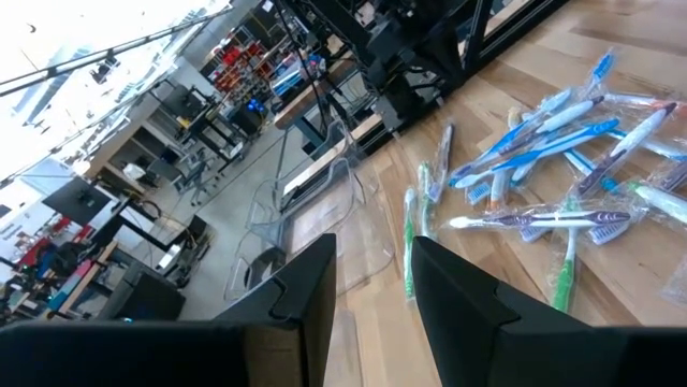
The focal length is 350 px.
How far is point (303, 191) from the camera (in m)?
0.84
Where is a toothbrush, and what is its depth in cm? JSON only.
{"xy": [573, 218], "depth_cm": 31.3}
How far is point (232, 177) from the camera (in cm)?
558.9
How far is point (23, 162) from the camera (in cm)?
436.3
